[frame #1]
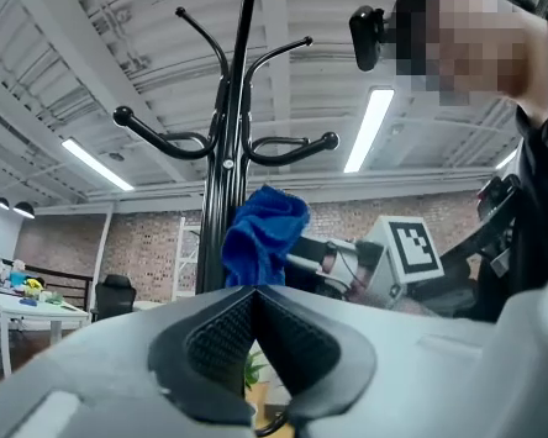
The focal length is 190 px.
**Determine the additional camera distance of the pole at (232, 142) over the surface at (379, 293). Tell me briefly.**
Close to 46 mm.

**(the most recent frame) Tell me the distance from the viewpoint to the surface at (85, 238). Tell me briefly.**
Maybe 2880 mm.

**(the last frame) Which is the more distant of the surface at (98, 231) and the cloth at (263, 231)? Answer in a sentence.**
The surface at (98, 231) is the more distant one.

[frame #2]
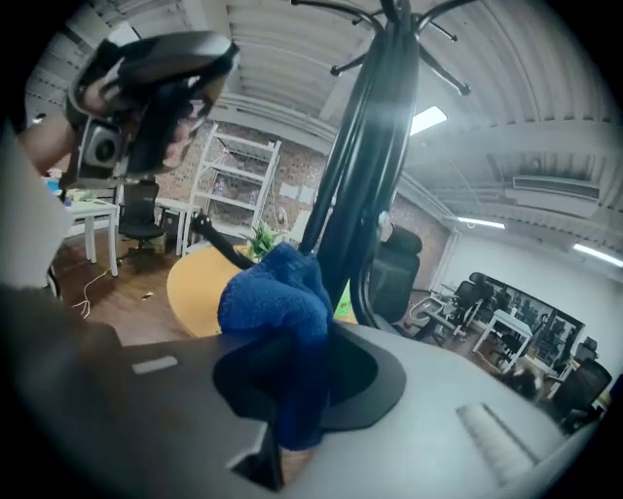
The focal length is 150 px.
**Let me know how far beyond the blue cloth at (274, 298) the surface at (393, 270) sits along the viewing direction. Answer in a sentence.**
Depth difference is 803 mm.

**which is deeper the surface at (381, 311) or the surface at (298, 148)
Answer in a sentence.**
The surface at (298, 148) is deeper.

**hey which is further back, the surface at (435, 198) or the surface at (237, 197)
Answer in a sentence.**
The more distant is the surface at (435, 198).

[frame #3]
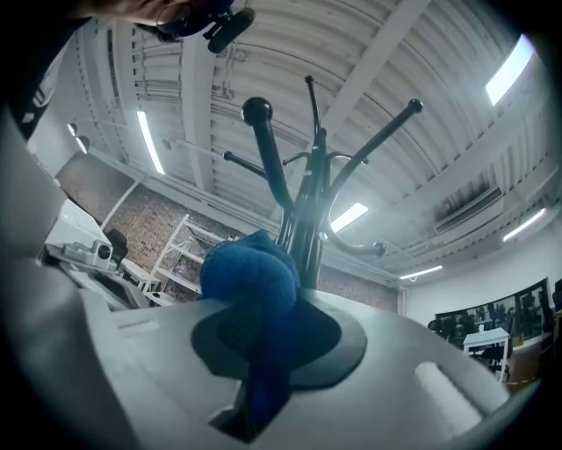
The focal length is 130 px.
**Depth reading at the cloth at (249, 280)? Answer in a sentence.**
It's about 81 mm away.

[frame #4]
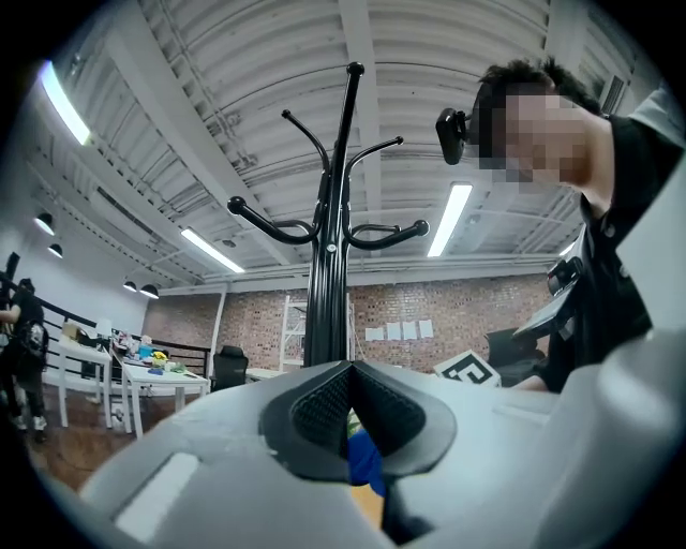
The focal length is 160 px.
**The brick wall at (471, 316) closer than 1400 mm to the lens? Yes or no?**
no

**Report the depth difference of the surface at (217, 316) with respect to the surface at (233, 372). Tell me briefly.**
1243 mm behind.

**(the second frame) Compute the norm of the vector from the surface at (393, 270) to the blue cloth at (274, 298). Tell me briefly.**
About 976 mm, straight-line.

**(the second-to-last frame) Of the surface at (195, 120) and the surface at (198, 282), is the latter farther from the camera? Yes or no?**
yes

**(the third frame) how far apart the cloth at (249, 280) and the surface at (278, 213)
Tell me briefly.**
Close to 2475 mm.

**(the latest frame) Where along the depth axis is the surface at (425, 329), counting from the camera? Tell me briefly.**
2511 mm.

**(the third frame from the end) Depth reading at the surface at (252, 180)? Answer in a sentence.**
The camera is 2253 mm from the surface at (252, 180).

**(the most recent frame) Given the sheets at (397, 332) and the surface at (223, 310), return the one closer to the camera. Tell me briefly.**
The sheets at (397, 332), by the look of it.

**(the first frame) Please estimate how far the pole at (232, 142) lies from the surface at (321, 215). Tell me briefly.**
approx 2811 mm

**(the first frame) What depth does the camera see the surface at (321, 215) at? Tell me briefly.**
Around 2896 mm.

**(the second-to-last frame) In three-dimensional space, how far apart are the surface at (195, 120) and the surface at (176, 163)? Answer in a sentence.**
That's roughly 1547 mm.

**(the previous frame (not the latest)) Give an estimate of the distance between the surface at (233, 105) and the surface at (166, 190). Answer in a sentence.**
It's about 2565 mm.

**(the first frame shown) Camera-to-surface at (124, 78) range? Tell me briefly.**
Depth: 1155 mm.

